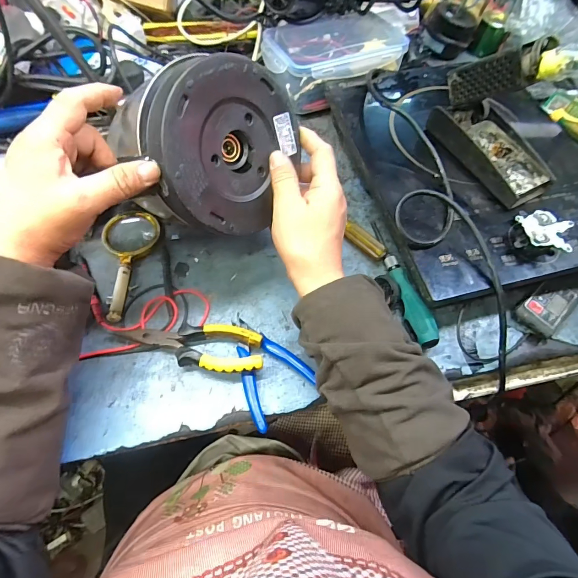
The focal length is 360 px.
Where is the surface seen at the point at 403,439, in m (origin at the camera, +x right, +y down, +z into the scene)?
(0.097, 0.127, 0.308)

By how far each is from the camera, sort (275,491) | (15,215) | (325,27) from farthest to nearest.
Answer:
1. (325,27)
2. (275,491)
3. (15,215)

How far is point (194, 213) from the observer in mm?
312

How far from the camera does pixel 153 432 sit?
0.365m

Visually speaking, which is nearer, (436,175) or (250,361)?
(250,361)

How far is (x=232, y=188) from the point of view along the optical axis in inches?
13.28

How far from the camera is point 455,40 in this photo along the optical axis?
2.132ft

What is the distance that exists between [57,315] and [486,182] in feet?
1.571

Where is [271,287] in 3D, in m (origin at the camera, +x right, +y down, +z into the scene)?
(-0.022, -0.002, 0.444)

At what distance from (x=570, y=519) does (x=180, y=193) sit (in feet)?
4.352

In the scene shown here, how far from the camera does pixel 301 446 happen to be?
62.8 cm

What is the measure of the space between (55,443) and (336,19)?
71.1 centimetres

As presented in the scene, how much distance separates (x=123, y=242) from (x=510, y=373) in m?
0.507

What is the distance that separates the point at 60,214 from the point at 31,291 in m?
0.062

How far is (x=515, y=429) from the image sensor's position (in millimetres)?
1117

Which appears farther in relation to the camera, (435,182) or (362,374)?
(435,182)

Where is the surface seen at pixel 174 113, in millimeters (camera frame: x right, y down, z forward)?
(-88, -134, 279)

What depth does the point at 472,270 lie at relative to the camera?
0.399m

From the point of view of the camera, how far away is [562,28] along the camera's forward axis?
1.834 ft

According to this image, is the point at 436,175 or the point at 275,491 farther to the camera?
the point at 436,175

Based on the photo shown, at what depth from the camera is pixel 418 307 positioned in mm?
404

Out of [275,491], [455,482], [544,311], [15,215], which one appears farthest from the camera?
[544,311]

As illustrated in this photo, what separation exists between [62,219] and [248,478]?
0.302 meters
